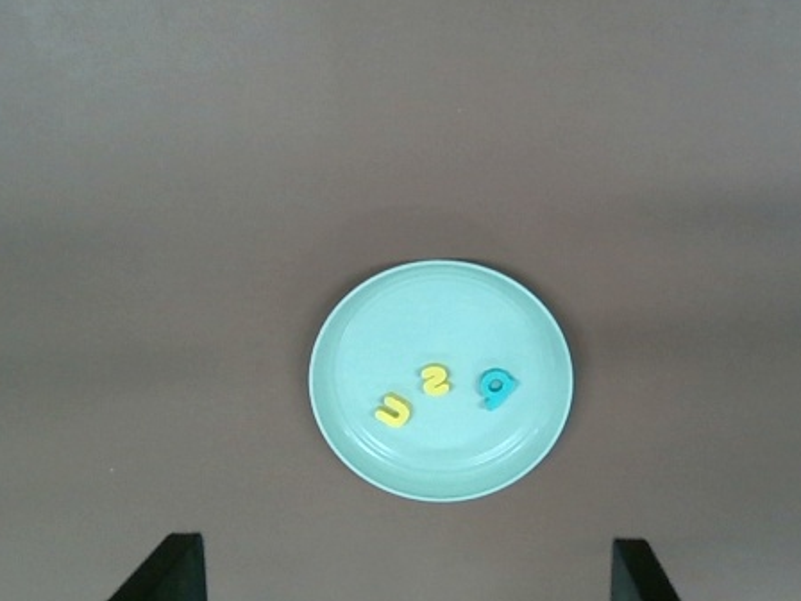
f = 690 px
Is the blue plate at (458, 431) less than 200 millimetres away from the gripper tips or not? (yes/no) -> No
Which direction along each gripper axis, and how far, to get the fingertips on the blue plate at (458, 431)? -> Right: 13 millimetres / down: 89 millimetres / forward: 382 millimetres
